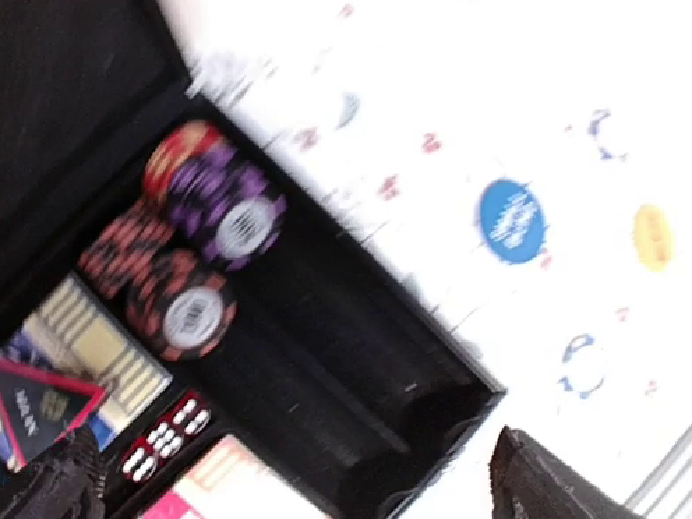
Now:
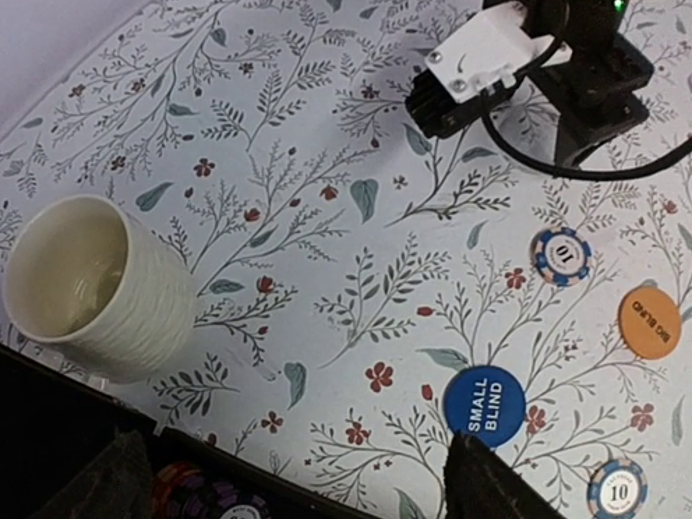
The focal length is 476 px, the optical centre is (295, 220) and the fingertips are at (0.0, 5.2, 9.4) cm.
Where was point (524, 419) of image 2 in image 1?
[539, 252]
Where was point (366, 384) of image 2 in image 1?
[415, 143]
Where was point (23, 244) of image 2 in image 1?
out of view
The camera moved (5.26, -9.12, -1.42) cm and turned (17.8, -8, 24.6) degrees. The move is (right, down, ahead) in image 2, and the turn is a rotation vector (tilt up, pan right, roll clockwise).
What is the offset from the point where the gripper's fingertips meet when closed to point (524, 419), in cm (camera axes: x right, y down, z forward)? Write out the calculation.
Same point in image 1: (539, 252)
Lens distortion: too large to triangulate
Estimated depth ≈ 23.5 cm
Right of the camera ≈ 13.1 cm
Down from the camera ≈ 11.4 cm
From the fingertips = (right, down, depth) - fingertips = (13.1, 11.4, 23.5) - (0.0, 5.2, 9.4) = (13.1, 6.2, 14.1) cm
Between the fingers? no
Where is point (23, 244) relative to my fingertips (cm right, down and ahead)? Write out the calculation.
Same point in image 1: out of view, so can't triangulate
Estimated depth ≈ 25.2 cm
Right of the camera ≈ -16.3 cm
Down from the camera ≈ 1.4 cm
From the fingertips = (right, down, depth) - fingertips = (-16.3, 1.4, 25.2) - (0.0, 5.2, 9.4) = (-16.3, -3.8, 15.8) cm
Between the fingers? no
